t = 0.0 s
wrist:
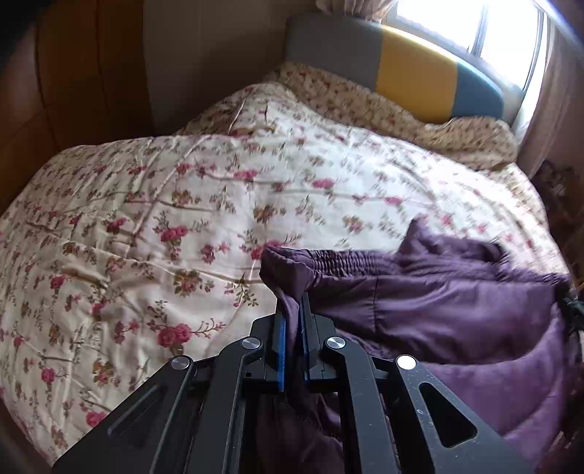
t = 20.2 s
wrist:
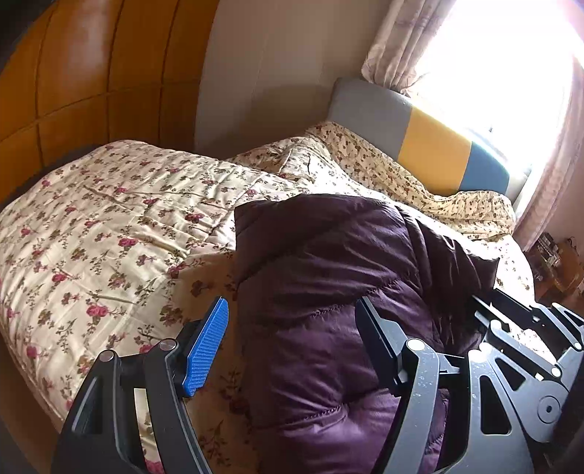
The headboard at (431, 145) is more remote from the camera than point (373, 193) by one hundred forty-nine millimetres.
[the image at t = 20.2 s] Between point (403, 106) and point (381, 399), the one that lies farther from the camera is point (403, 106).
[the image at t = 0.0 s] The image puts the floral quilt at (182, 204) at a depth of two hundred forty-one millimetres.
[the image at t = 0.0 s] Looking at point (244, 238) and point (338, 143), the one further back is point (338, 143).
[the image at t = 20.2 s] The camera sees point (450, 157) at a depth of eight hundred seventy-five millimetres.
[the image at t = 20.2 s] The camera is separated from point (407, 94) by nine hundred five millimetres.
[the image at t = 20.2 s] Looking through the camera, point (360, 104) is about eight hundred ninety-eight millimetres away.
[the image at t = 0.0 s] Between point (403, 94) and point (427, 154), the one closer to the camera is point (427, 154).
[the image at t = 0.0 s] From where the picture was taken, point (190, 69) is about nine hundred eighty-eight millimetres away.
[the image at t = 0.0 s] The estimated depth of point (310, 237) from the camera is two hundred thirty-one millimetres.
